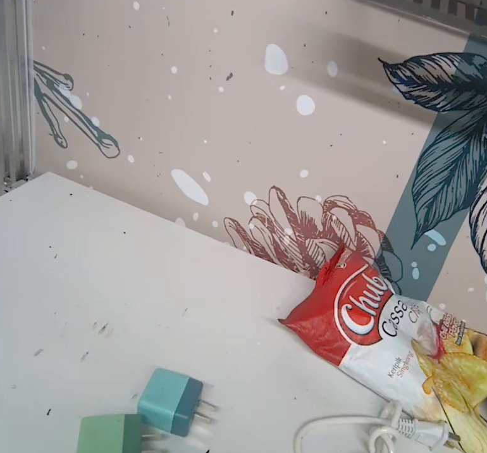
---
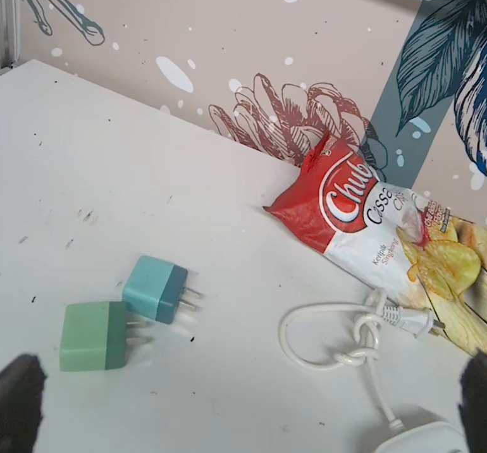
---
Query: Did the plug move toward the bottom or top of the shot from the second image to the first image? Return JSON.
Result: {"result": "bottom"}
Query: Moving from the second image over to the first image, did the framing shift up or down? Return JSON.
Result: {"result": "up"}
